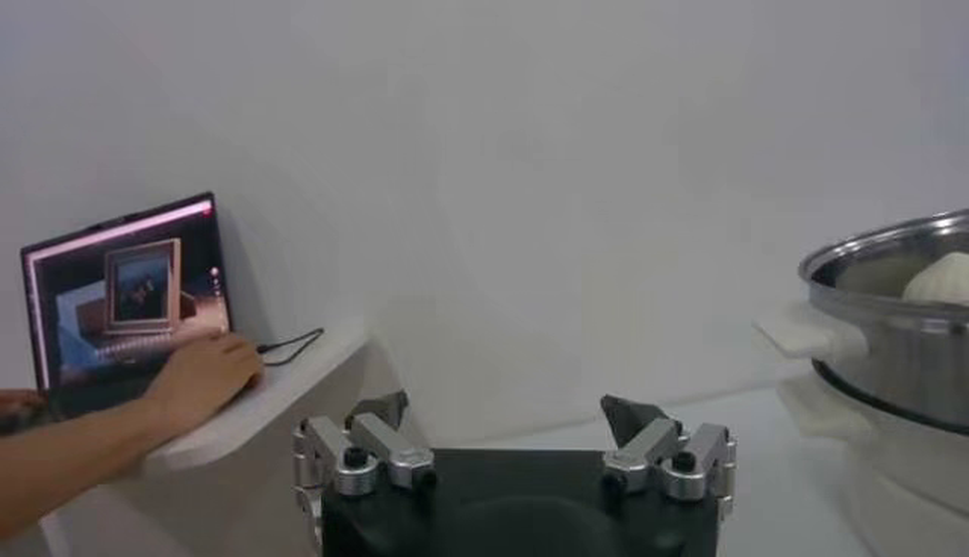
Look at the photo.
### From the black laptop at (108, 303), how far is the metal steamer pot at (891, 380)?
approx. 92.7 centimetres

